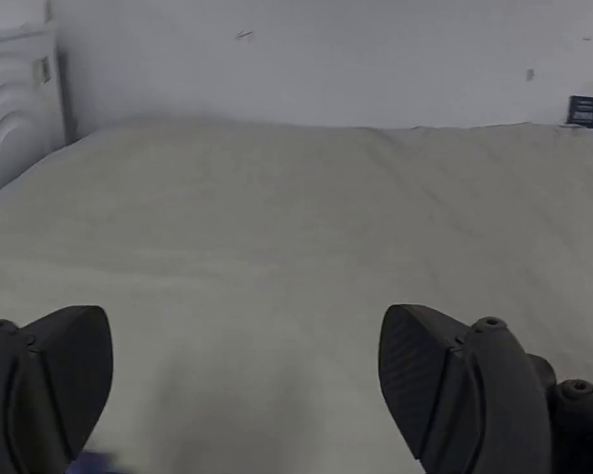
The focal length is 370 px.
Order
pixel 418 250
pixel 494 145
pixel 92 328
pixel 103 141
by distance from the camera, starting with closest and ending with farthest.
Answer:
pixel 92 328 → pixel 418 250 → pixel 103 141 → pixel 494 145

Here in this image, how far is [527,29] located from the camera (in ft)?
3.09

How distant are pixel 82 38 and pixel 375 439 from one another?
1.28 metres

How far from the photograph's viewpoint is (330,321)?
400mm

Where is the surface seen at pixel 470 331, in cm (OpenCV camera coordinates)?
(4.6, 2.7, 9.0)

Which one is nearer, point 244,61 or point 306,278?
point 306,278

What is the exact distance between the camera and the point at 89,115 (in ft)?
3.51

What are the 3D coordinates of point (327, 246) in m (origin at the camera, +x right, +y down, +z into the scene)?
(0.043, 0.013, 0.517)

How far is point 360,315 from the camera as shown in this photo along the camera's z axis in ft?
1.35

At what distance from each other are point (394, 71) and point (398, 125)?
0.576 feet

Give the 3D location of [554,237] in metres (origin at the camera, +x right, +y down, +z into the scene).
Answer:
(0.432, 0.027, 0.528)

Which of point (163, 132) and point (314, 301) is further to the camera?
point (163, 132)

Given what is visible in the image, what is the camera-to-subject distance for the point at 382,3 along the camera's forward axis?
2.976 feet

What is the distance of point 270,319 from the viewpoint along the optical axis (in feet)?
1.31

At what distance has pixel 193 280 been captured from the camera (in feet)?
1.44

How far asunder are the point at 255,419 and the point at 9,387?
27.5 centimetres

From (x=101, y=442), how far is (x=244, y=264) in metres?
0.28

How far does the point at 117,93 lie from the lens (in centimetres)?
103.5

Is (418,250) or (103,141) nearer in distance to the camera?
(418,250)

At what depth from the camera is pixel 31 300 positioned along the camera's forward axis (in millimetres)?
364

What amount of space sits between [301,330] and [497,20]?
3.736 ft

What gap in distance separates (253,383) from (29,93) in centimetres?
94.8

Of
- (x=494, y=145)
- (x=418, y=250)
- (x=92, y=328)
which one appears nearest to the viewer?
(x=92, y=328)
